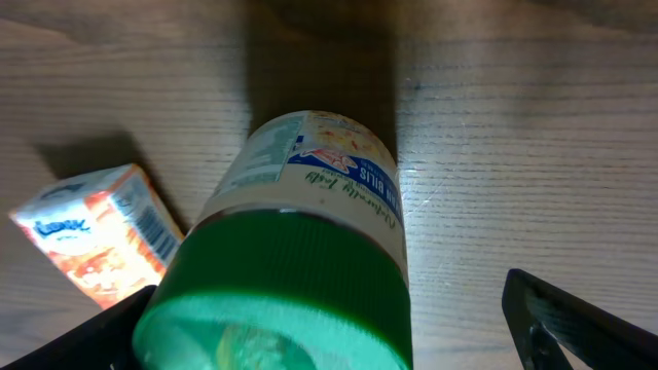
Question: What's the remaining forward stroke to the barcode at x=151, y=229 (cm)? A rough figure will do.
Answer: 6cm

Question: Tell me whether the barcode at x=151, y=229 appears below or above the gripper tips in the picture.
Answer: above

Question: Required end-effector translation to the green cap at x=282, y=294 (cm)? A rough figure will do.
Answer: 1cm left, 3cm up and 2cm back

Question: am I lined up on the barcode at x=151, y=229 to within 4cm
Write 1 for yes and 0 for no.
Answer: 0

